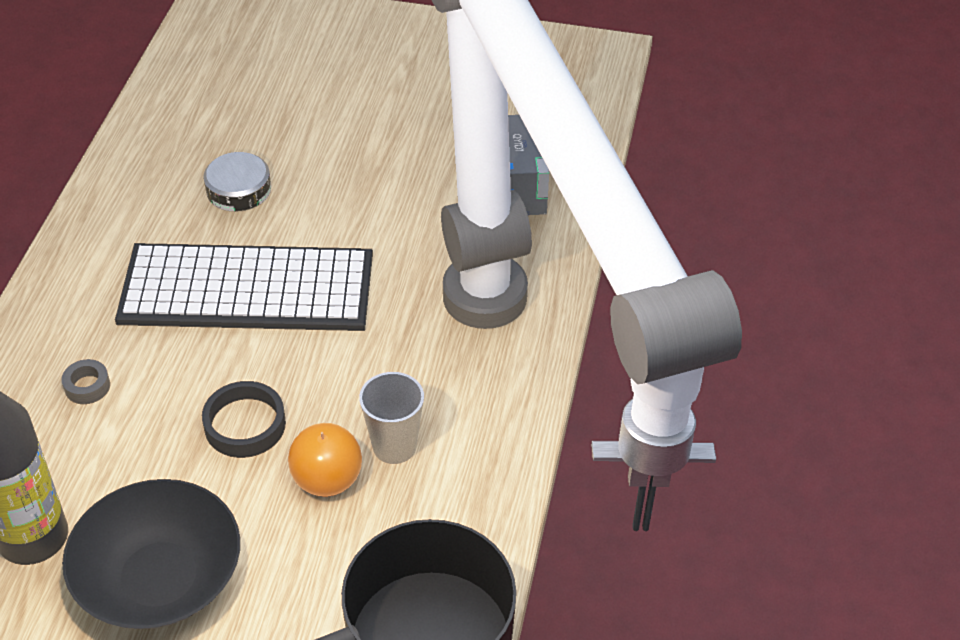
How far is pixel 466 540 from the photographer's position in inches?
59.14

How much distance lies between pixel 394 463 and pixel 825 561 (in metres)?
1.293

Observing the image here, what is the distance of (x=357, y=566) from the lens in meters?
1.474

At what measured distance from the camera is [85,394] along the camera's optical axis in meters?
1.699

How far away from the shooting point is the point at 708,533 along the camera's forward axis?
2731mm

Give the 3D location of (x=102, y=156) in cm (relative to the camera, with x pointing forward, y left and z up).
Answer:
(199.6, 50.8, 22.0)

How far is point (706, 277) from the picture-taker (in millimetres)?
1249

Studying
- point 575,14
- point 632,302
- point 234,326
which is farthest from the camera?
point 575,14

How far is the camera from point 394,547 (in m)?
1.510

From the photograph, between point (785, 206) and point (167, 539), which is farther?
point (785, 206)

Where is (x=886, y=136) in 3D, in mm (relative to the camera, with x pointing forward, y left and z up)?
(3475, -952, 430)

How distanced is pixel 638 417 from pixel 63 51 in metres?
2.729

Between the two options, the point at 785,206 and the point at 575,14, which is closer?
the point at 785,206

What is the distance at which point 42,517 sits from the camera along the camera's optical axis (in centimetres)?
152.6

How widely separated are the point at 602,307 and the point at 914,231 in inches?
29.01

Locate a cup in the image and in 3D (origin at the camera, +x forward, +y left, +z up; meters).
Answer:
[392,405], at (1.661, 0.098, -0.096)

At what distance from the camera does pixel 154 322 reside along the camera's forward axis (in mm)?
1785

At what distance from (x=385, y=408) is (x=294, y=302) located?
0.712ft
